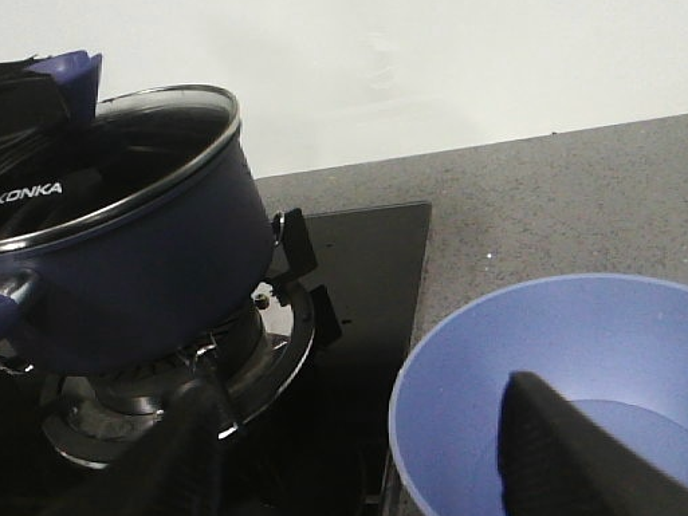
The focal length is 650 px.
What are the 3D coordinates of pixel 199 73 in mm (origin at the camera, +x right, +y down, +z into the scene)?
(-135, -173, 618)

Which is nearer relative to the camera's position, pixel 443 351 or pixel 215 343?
pixel 443 351

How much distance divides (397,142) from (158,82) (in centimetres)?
23.5

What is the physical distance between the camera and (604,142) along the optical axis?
544mm

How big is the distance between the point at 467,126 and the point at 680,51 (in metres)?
0.18

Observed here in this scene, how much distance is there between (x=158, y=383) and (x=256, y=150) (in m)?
0.33

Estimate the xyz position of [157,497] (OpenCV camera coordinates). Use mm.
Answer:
(-23, 30, 84)

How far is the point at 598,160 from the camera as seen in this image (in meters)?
0.52

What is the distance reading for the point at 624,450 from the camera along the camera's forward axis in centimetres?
8.7

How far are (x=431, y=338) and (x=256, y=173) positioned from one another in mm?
415

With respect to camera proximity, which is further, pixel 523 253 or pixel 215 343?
pixel 523 253

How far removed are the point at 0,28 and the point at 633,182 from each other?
0.58m

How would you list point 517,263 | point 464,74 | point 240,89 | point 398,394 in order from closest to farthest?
1. point 398,394
2. point 517,263
3. point 464,74
4. point 240,89

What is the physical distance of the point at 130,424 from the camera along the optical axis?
1.257 feet

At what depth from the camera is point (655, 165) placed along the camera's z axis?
497 mm

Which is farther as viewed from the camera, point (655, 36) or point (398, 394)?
point (655, 36)

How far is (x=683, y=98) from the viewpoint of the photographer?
54.8cm

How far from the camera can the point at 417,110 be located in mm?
599

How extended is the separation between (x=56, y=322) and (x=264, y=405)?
4.67 inches

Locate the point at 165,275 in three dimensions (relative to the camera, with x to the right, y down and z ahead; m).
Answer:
(-0.086, 0.008, 0.322)

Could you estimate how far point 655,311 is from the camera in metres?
0.29

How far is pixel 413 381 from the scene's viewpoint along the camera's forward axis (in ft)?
0.92

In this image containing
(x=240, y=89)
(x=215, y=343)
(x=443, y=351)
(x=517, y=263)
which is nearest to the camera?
(x=443, y=351)
